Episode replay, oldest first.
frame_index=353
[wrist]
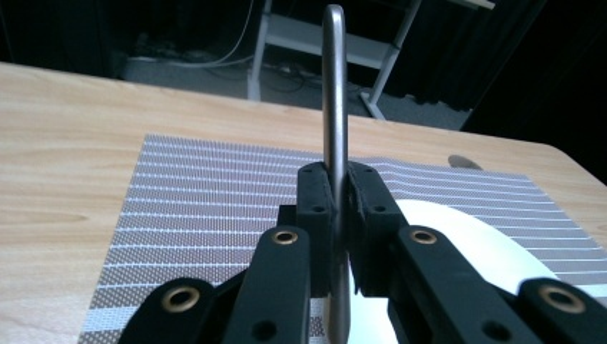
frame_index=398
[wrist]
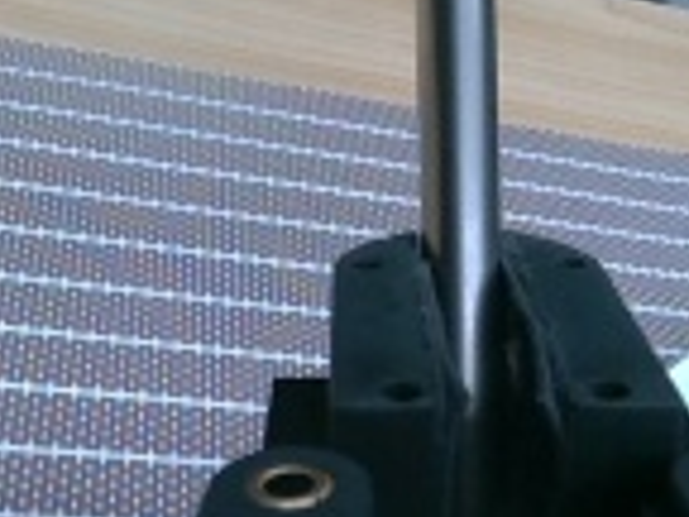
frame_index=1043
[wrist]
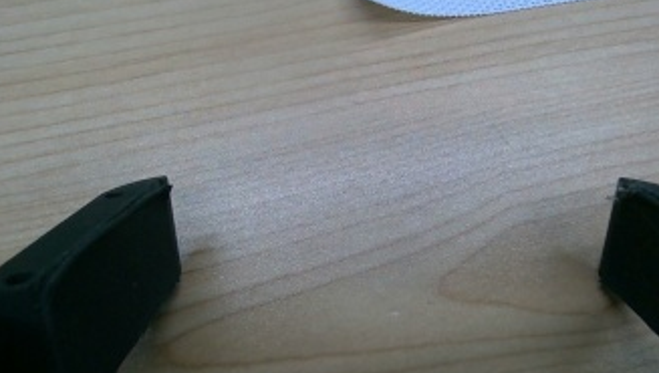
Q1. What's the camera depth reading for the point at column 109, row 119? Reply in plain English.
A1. It's about 11.3 cm away.

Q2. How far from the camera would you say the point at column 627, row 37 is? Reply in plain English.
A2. The camera is 12.2 cm from the point at column 627, row 37.

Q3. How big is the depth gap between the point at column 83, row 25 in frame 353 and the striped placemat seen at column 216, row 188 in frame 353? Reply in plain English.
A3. 83.8 cm behind.

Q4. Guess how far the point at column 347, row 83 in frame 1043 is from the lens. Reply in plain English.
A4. About 11.6 cm from the camera.

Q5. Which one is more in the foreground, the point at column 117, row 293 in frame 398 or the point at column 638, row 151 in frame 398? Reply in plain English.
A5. The point at column 117, row 293 in frame 398 is the nearer one.

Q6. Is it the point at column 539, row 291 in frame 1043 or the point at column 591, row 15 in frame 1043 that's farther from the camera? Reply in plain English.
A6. The point at column 591, row 15 in frame 1043 is more distant.

